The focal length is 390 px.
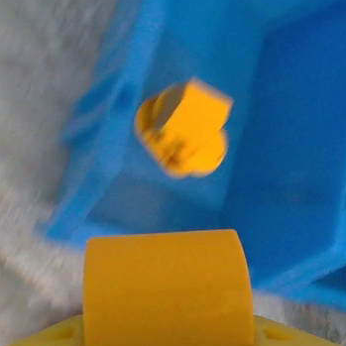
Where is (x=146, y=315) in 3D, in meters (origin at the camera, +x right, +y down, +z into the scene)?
(-0.005, 0.025, 0.067)

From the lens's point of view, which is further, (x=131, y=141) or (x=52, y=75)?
(x=131, y=141)

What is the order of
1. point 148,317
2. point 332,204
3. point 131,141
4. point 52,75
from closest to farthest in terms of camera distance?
point 148,317 → point 332,204 → point 52,75 → point 131,141

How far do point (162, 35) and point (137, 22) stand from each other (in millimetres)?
134

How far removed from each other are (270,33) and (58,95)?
0.187 m

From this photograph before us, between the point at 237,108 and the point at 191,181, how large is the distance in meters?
0.074

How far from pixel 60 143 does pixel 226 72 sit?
146 mm

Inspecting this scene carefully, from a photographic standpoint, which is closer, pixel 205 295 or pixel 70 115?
pixel 205 295

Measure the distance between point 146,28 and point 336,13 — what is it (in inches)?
6.80

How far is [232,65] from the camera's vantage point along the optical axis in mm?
322

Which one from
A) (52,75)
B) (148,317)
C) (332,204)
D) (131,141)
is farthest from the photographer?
(131,141)

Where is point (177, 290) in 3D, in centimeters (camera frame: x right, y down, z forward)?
(0.1, 2.1, 6.9)

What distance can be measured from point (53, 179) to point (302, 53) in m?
0.200

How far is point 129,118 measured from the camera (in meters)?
0.161

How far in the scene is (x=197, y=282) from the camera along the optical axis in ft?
0.229

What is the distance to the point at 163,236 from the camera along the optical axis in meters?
0.079

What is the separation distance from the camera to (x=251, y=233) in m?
0.277

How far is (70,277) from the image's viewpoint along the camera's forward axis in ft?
0.837

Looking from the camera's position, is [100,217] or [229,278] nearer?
[229,278]

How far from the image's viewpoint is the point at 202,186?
305mm

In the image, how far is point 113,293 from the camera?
6.7cm

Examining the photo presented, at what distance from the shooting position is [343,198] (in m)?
0.221

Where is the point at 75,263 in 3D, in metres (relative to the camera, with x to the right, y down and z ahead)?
(-0.065, 0.061, 0.257)
